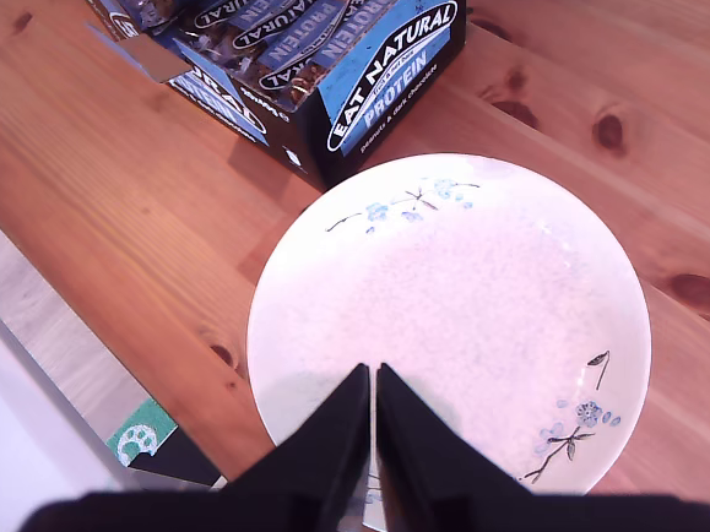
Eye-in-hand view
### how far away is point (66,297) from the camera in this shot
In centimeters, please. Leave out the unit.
36.2

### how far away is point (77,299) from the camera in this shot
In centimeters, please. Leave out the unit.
36.0

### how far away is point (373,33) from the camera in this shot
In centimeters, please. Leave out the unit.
28.3

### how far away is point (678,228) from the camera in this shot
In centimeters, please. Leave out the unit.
30.3

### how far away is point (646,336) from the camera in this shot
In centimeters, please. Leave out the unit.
25.0

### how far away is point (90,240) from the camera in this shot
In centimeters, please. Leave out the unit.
37.5

